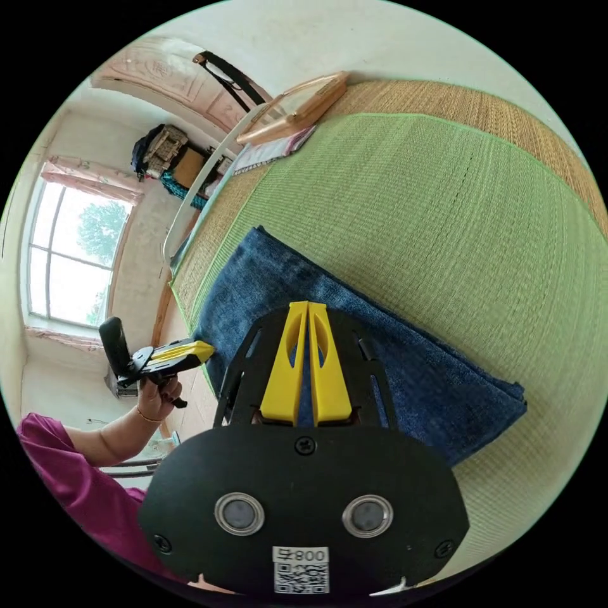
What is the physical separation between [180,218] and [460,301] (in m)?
0.98

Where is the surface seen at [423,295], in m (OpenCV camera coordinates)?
(0.139, -0.016, 0.187)

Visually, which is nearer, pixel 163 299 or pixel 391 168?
pixel 391 168

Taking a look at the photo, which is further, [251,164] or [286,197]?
[251,164]

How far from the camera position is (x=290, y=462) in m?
0.04

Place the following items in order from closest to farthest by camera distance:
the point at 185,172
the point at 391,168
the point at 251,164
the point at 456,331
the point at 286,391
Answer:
the point at 286,391 < the point at 456,331 < the point at 391,168 < the point at 251,164 < the point at 185,172

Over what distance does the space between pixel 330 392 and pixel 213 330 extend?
0.28 metres

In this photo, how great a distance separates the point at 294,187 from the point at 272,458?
43.9 centimetres

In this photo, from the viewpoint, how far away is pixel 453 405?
5.20 inches

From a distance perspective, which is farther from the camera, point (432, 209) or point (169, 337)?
point (169, 337)

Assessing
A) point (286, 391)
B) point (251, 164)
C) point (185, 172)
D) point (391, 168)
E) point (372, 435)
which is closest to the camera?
point (372, 435)

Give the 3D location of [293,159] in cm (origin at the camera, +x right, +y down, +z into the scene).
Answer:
(-3.5, -39.2, 37.3)

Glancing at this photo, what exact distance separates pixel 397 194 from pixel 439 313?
0.18 meters

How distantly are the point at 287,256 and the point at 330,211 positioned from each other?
13.9 centimetres

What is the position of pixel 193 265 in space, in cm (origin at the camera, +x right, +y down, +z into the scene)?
(-42.6, -16.1, 58.1)

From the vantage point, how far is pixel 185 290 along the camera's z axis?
57.5cm

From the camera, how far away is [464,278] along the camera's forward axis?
159 mm

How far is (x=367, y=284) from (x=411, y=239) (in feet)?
0.28

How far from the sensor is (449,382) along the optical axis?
14.1cm

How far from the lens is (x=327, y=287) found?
198 mm

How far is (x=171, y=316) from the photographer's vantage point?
2578mm

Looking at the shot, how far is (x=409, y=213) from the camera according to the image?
8.06 inches

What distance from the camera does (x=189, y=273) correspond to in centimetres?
58.9
